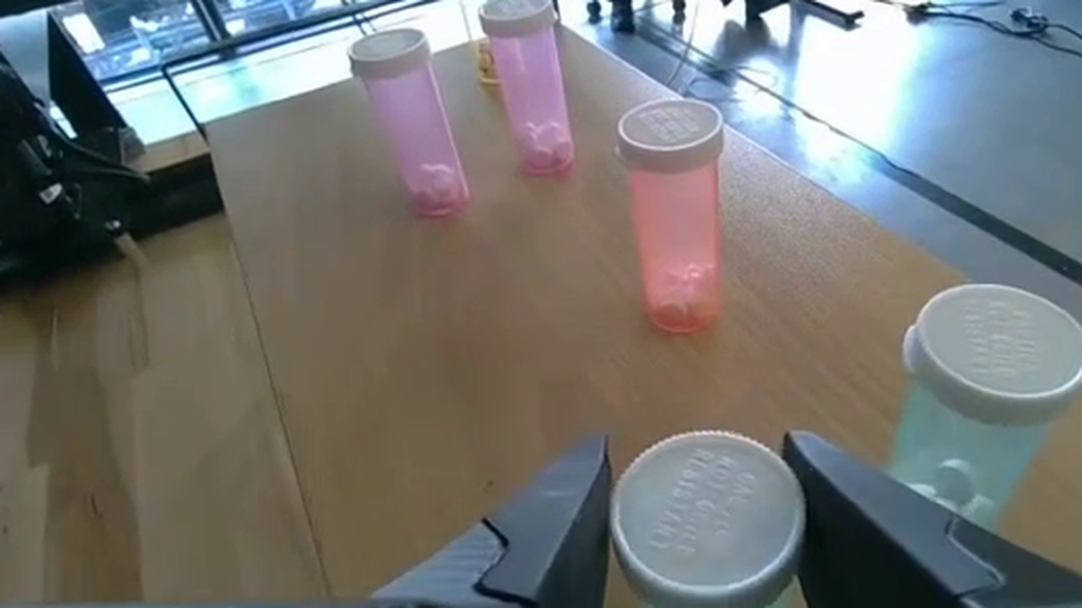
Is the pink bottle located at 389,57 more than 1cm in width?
Yes.
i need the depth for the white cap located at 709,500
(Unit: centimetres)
9.0cm.
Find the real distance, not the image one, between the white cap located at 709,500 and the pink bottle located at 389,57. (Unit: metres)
roughly 0.191m
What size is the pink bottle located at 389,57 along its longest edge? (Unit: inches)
Roughly 2.5in at its longest.
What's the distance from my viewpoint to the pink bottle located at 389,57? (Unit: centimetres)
That's 21.5cm.
